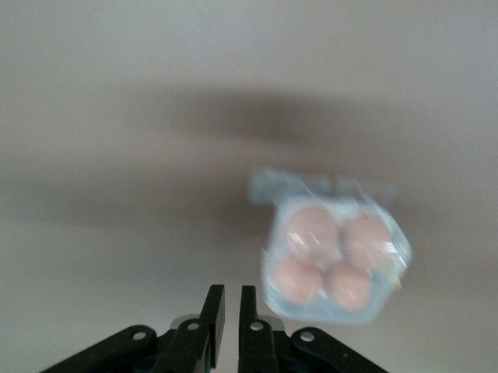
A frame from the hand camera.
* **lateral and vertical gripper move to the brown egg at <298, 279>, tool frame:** right 50 mm, then down 22 mm
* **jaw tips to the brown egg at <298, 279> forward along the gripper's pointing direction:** 90 mm
